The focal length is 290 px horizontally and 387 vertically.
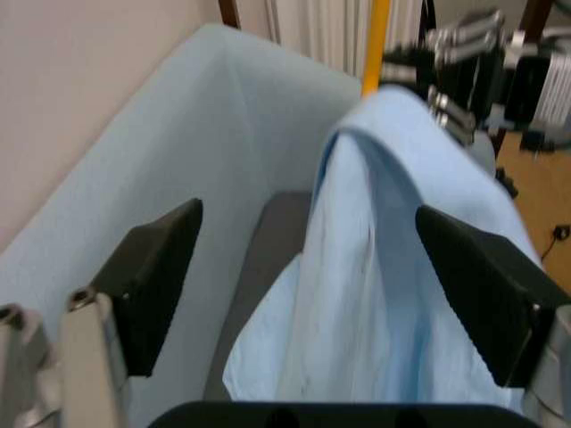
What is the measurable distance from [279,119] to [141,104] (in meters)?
0.325

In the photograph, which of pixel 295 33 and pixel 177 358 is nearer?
pixel 177 358

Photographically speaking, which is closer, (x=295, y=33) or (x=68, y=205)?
(x=68, y=205)

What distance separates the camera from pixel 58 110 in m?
0.388

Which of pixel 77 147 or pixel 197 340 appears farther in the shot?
pixel 197 340

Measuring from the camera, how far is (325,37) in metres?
1.153

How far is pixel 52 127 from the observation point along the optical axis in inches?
15.02

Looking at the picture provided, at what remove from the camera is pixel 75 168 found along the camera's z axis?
1.321 feet

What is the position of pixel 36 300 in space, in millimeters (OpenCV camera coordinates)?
(-301, 76, 349)

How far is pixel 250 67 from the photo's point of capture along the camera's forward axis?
0.665 meters

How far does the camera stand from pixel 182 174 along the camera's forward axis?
56.2 centimetres

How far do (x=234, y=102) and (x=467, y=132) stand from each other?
1.793 ft

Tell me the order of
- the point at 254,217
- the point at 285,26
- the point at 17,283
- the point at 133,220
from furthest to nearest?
the point at 285,26 → the point at 254,217 → the point at 133,220 → the point at 17,283

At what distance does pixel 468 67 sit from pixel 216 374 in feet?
1.937

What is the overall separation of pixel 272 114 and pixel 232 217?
0.702 ft

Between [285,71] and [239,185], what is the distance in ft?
0.769

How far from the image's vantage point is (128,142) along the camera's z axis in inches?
18.60

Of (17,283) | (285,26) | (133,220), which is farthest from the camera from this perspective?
(285,26)

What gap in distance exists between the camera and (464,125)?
0.869 feet

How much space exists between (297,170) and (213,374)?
43.7cm

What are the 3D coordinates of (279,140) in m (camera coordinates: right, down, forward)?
(-0.008, -0.150, 0.761)

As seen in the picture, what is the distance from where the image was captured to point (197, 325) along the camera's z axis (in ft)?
1.938

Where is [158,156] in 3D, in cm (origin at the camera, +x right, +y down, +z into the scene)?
(-22.2, -8.0, 51.5)
